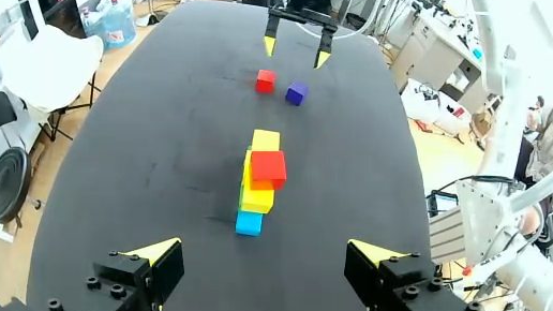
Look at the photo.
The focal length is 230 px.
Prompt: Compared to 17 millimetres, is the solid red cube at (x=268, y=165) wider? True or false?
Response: True.

